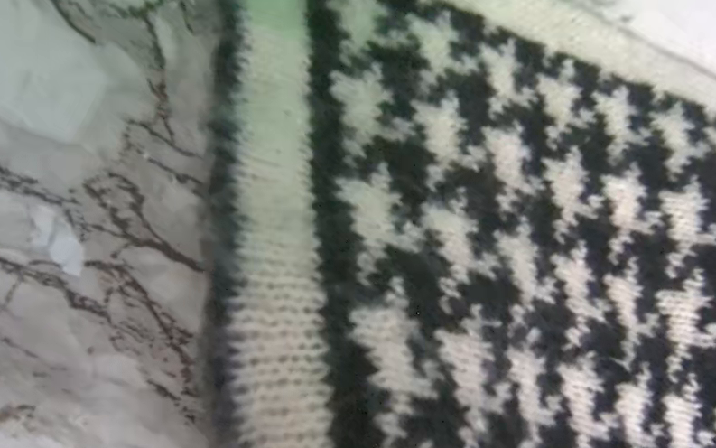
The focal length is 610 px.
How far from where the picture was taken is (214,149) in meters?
0.14

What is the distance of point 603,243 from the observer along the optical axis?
15.5 centimetres

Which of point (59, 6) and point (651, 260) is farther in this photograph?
point (651, 260)

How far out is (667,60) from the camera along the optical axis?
0.603ft

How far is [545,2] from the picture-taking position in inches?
6.73

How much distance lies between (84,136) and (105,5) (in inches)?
1.04

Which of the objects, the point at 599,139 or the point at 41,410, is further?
the point at 599,139

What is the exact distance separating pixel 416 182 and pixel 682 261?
80mm

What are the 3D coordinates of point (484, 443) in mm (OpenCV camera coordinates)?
(28, 44, 126)

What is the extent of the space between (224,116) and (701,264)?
13.1 centimetres

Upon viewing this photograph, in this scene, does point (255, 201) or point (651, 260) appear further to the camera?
point (651, 260)

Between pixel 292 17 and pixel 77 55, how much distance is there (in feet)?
0.15

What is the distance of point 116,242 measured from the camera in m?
0.14

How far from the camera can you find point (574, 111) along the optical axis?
164mm

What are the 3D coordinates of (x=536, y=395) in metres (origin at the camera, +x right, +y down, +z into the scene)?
(0.042, 0.038, 0.137)

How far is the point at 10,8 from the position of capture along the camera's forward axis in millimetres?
131

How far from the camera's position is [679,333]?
15.5 cm

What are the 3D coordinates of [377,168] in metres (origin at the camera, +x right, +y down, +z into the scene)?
(0.005, -0.011, 0.140)

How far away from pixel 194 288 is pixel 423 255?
0.05 m

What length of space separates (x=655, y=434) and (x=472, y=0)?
11.6 centimetres

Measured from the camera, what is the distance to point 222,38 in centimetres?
14.3
